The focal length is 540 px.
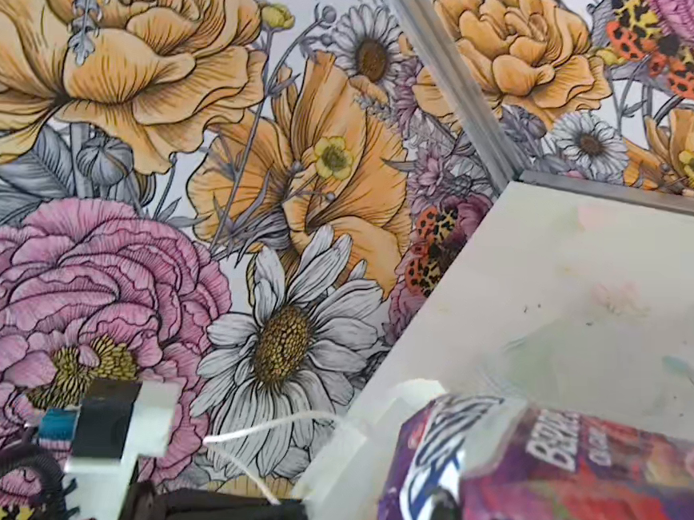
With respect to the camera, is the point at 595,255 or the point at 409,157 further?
the point at 409,157

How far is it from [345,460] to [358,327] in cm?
47.6

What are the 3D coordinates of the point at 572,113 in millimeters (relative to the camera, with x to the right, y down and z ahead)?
(322, -195, 708)

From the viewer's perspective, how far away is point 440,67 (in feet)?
2.661

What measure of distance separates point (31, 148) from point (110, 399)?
0.386 meters

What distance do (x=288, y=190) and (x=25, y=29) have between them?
30.6 cm

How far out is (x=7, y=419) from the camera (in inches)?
26.15

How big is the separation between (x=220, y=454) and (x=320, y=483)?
445 millimetres

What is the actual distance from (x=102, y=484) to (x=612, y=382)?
0.487 metres

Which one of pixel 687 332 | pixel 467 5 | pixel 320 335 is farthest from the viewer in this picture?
pixel 320 335

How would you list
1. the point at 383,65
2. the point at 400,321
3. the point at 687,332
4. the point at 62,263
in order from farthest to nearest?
the point at 400,321
the point at 383,65
the point at 62,263
the point at 687,332

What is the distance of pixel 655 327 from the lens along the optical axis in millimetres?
567

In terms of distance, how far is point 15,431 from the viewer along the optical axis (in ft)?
2.198

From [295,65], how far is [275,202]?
16.9cm

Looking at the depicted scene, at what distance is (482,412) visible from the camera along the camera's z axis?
4.42 inches

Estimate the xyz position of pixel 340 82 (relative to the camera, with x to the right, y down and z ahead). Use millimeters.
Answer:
(-4, -229, 748)

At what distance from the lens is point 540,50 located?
2.153 ft

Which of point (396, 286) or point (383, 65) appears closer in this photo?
point (383, 65)

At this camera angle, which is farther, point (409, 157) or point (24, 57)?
point (409, 157)

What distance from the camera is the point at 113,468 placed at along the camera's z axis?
12.66 inches

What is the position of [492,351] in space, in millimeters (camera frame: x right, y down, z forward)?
(199, 116, 704)

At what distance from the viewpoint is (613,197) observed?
28.81 inches

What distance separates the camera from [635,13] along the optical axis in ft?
1.667
